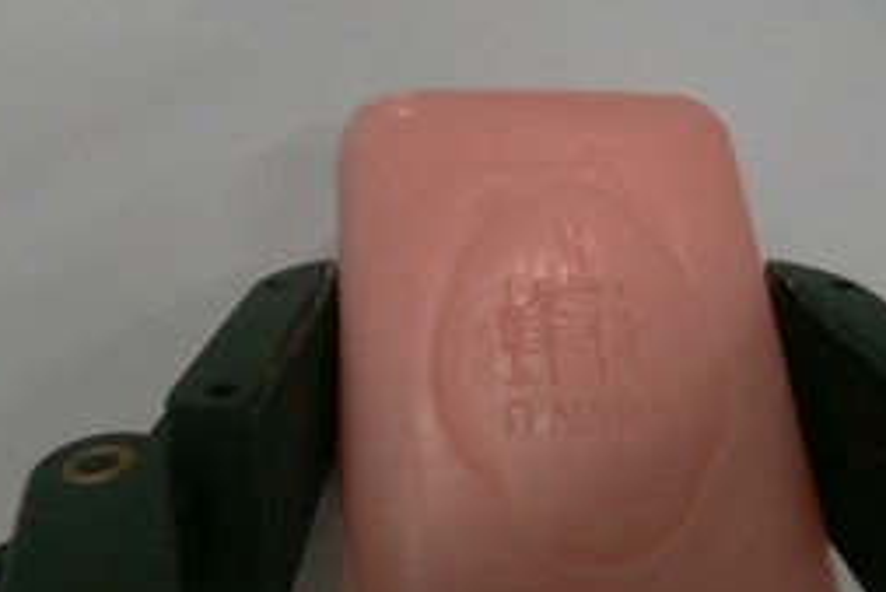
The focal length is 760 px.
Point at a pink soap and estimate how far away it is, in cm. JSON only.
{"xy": [586, 534], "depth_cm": 7.0}
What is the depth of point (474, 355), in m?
0.076
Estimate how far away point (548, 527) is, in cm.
7.0
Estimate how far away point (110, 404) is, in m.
0.105
